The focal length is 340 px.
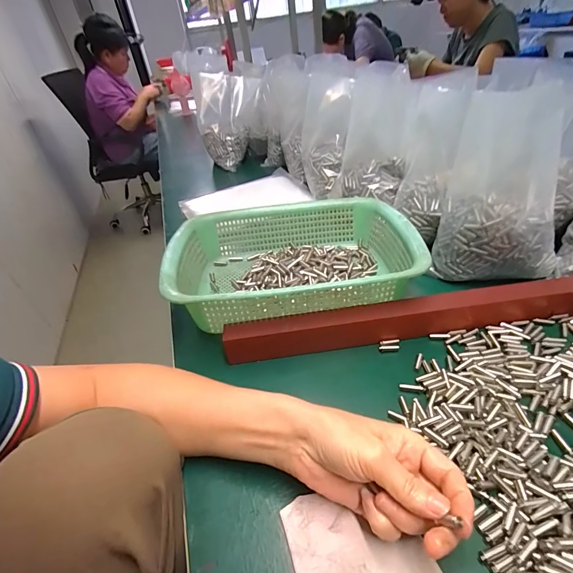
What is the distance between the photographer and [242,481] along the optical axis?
0.27m

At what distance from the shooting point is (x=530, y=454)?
0.25 metres

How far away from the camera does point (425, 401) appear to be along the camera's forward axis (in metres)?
0.31

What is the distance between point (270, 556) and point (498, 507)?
0.16m

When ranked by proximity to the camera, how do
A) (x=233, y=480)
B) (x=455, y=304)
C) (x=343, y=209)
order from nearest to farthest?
(x=233, y=480) → (x=455, y=304) → (x=343, y=209)

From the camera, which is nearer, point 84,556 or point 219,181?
point 84,556

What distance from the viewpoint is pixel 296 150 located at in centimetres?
76.5

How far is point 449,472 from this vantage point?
0.21m

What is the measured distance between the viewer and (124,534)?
191mm

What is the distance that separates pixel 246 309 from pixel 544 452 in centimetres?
28.3

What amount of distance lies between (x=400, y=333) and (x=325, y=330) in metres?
0.09

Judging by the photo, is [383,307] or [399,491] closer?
[399,491]

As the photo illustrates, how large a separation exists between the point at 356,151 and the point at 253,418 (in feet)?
1.55

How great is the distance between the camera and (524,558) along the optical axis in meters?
0.20

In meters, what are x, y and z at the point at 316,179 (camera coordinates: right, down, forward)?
(0.060, -0.216, 0.685)

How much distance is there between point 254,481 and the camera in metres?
0.27

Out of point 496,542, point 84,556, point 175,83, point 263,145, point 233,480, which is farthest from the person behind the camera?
point 175,83

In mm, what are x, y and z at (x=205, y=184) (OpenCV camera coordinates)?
(-217, -276, 933)

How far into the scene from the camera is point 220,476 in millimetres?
277

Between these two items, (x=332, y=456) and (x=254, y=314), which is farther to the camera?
(x=254, y=314)

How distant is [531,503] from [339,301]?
8.77 inches

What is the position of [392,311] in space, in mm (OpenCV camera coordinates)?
(113, 27, 359)
